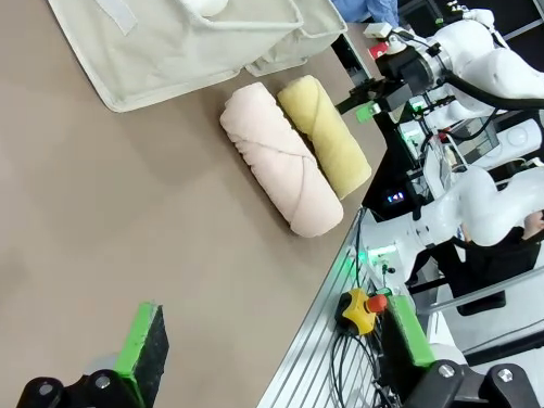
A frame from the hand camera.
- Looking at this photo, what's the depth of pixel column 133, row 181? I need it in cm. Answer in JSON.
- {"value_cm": 36}
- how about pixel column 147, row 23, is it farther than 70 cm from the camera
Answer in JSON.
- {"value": false}
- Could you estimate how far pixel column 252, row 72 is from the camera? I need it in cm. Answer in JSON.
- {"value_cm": 63}
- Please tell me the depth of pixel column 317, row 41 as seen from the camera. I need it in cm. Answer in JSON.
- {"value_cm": 65}
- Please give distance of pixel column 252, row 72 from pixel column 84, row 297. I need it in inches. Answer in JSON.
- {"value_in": 18}
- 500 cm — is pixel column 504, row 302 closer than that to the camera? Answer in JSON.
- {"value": true}
